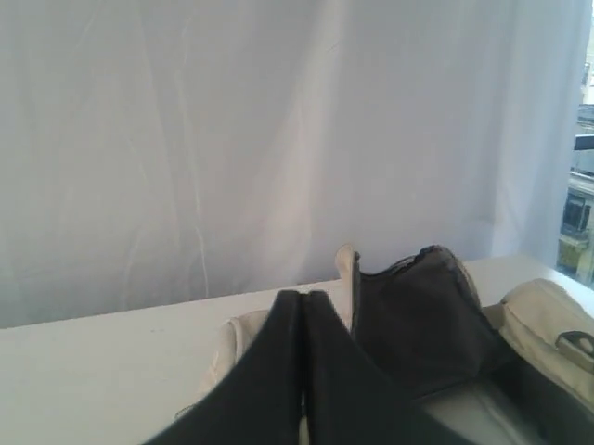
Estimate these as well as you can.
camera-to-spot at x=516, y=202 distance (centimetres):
102.9
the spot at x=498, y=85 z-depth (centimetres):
91.1
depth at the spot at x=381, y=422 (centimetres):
6.4
